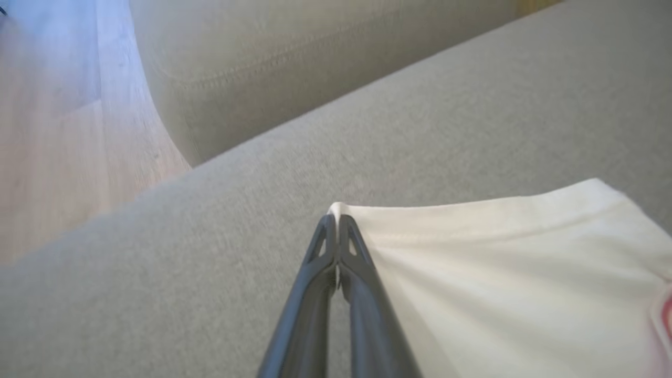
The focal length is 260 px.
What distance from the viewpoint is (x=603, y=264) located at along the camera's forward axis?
10.9 cm

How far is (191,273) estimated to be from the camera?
133 mm

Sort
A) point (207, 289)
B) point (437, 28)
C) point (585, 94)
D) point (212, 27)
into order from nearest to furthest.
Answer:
1. point (207, 289)
2. point (585, 94)
3. point (212, 27)
4. point (437, 28)

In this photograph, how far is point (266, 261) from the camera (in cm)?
13.1

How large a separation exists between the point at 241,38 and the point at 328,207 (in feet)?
0.813

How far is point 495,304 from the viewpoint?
0.357 ft

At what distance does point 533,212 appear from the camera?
12.8 centimetres

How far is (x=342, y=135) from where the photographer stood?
0.170 metres

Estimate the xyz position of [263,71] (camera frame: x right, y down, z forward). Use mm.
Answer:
(-80, -143, 281)

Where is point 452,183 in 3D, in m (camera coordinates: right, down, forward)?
(0.064, -0.009, 0.140)

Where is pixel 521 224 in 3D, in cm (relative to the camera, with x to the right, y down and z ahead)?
(9.3, 1.2, 12.6)

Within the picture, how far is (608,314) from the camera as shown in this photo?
0.328ft

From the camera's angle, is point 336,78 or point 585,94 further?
point 336,78

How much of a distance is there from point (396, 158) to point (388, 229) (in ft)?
0.149

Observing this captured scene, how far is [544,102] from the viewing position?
6.36 inches

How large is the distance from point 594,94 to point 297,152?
7.91 inches

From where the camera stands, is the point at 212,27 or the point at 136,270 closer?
the point at 136,270

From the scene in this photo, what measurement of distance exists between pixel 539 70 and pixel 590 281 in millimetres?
152

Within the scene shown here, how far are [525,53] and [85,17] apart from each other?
1.657 meters

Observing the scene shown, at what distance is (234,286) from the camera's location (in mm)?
127

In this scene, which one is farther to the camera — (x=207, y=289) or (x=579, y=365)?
(x=207, y=289)

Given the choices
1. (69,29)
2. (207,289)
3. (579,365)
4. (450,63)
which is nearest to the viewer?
(579,365)

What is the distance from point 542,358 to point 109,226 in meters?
0.237
